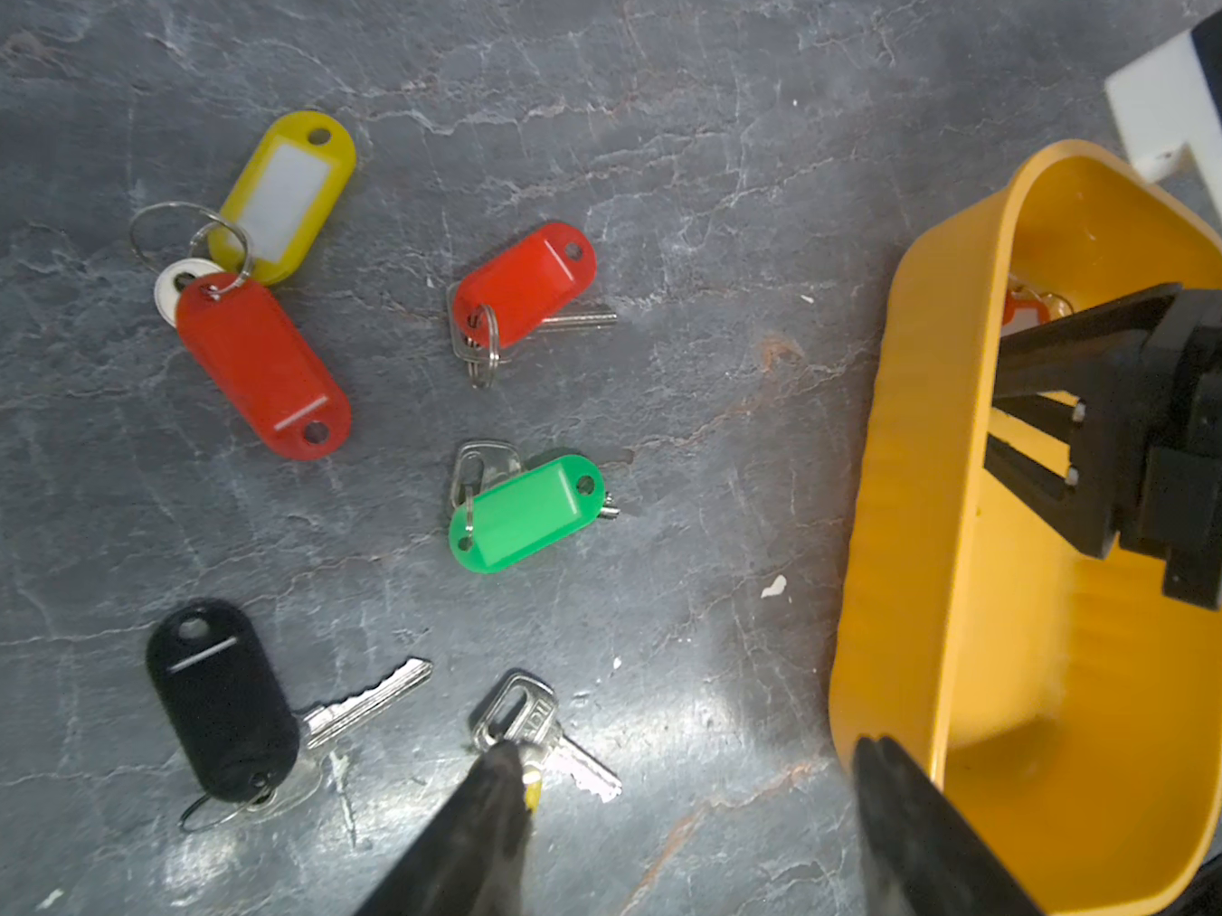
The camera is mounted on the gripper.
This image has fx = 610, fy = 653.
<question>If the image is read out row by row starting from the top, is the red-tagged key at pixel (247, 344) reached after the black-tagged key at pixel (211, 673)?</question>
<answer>No.</answer>
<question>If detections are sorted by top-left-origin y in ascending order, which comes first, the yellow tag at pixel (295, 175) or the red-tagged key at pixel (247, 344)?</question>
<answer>The yellow tag.</answer>
